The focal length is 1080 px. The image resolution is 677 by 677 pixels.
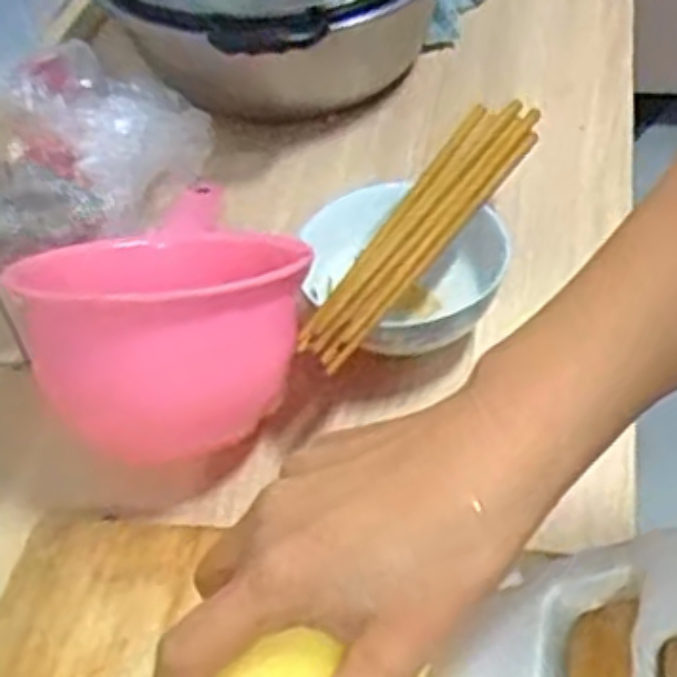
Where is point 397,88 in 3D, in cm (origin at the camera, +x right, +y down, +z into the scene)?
(4.8, -20.3, 86.0)

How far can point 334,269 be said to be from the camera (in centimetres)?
67.6

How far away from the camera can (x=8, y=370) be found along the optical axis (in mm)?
677

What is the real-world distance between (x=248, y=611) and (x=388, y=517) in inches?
1.90

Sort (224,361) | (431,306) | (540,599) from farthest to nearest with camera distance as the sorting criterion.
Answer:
(431,306), (224,361), (540,599)

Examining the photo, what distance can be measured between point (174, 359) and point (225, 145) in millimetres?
306

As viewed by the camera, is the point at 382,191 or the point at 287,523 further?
the point at 382,191

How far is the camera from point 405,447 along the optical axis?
327 mm

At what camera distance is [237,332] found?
0.54m

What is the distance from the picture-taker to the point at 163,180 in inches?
29.59

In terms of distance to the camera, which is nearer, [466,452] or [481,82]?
[466,452]

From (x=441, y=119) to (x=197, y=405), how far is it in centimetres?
41.2

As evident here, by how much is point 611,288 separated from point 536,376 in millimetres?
34

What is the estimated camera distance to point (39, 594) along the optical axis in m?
0.55

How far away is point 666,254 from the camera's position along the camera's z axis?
0.31 m

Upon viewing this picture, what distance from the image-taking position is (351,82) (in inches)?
32.97

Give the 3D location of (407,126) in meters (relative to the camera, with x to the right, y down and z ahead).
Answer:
(0.056, -0.171, 0.858)

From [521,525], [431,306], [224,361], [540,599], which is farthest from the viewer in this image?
[431,306]

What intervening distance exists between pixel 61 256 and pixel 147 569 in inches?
7.04

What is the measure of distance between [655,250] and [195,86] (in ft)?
1.76

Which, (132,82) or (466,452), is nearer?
(466,452)

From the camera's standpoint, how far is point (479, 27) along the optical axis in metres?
0.93

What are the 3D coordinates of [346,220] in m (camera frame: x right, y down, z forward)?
(0.005, -0.074, 0.670)
